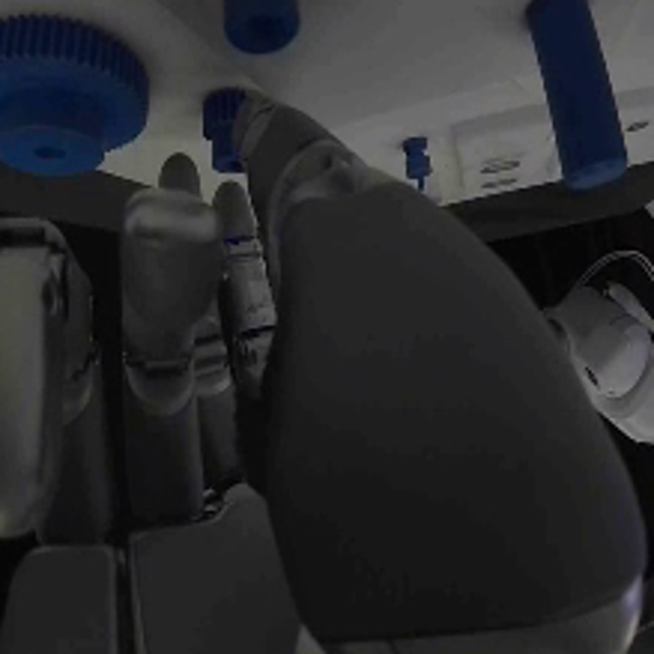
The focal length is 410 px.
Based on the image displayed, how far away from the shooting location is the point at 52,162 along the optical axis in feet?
0.35

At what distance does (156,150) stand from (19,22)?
0.297 ft

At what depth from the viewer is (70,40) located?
7.8cm

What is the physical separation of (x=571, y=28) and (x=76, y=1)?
0.392 feet

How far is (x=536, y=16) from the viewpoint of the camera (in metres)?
0.07

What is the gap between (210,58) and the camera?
0.10 meters

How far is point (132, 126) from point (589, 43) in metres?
0.13

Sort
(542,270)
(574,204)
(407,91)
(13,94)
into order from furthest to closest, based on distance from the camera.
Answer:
(542,270), (574,204), (407,91), (13,94)

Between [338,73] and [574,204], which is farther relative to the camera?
[574,204]

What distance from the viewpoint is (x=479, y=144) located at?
18.4 cm

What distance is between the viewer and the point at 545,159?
8.65 inches

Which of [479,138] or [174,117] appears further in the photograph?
[479,138]

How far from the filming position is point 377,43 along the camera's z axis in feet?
0.30

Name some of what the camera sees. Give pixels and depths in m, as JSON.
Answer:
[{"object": "blue gear", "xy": [49, 85], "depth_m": 0.083}]

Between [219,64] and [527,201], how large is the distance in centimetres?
36.3

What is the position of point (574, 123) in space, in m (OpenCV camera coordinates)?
(0.055, -0.034, 0.073)

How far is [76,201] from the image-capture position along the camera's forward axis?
205 mm

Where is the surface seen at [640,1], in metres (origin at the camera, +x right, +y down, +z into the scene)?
(0.104, -0.080, 0.087)
